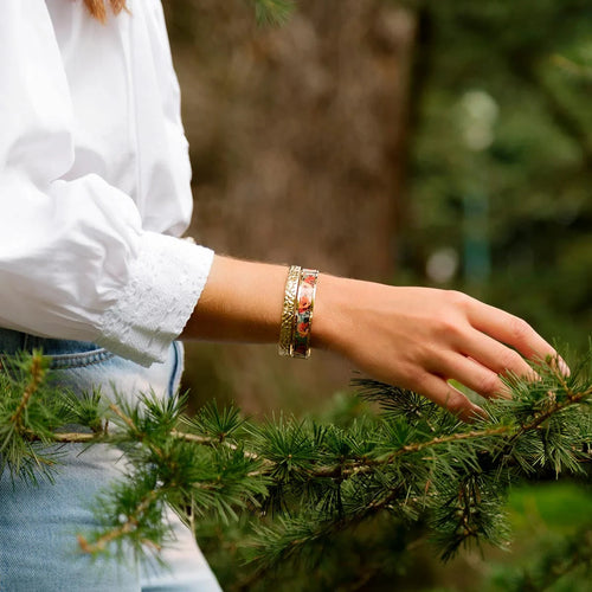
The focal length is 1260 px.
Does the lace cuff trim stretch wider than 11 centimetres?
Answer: No
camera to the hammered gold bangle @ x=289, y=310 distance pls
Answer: Approx. 90.2 centimetres
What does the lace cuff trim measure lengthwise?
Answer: Approx. 9.4 centimetres
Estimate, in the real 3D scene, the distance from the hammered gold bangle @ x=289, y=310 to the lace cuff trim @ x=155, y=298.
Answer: Approx. 9.6 centimetres
